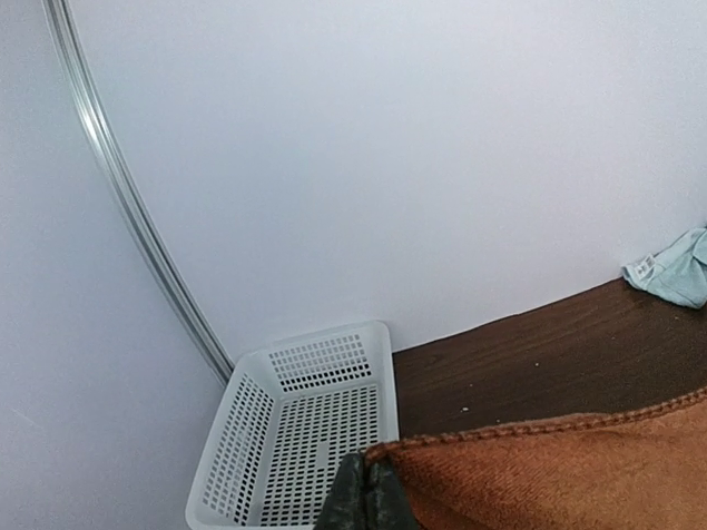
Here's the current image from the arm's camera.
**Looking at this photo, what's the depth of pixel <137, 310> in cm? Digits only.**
51.9

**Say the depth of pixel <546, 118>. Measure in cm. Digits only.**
50.7

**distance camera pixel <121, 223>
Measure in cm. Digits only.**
53.7

